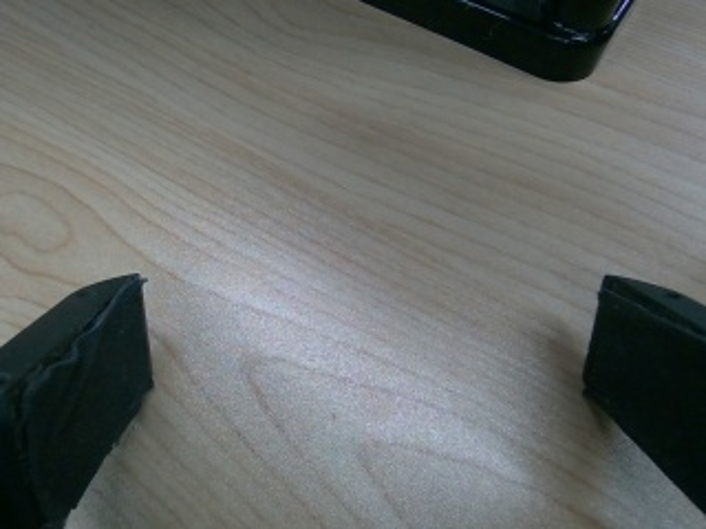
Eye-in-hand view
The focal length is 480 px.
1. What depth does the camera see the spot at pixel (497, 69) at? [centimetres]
14 cm.
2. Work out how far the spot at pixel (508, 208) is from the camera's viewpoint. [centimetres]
12 cm.
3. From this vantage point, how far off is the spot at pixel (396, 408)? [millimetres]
95 mm.
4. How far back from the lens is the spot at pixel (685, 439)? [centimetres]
7 cm.
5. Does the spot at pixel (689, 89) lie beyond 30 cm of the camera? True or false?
False.
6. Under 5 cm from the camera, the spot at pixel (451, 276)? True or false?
False.
